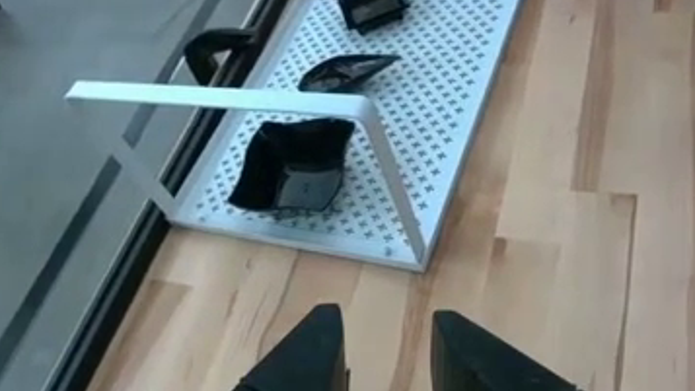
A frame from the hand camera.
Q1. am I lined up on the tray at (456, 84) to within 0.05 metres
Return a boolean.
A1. false

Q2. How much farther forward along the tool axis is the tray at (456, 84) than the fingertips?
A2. 43.5 centimetres

